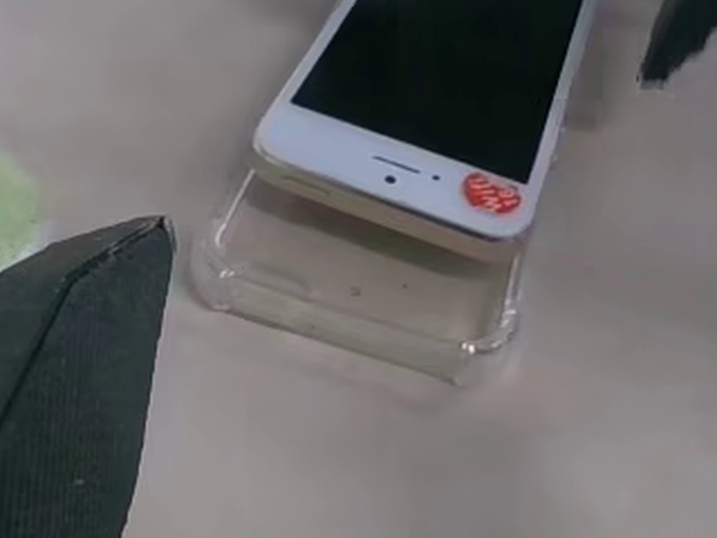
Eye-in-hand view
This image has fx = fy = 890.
**Is the point at (48, 373) in front of the case at (359, 301), as seen from the camera? Return a boolean.**
True

**What distance is there between the case at (359, 301) and the point at (511, 110)? A rough figure will do.**
0.05 m

**Say the depth of the point at (377, 288). A rough figure will do.**
0.16 m

**So is the point at (370, 124) further from the camera than 0.13 m, would you say? Return a boolean.**
True

**The point at (511, 110) further away than the point at (43, 353)? Return a boolean.**
True

**Which lies at a shorter distance from the camera: the point at (115, 523) or the point at (547, 440)?**
The point at (115, 523)

**Report the point-to-point distance between the point at (370, 124) and the point at (377, 288). A rough figure will do.**
0.03 m

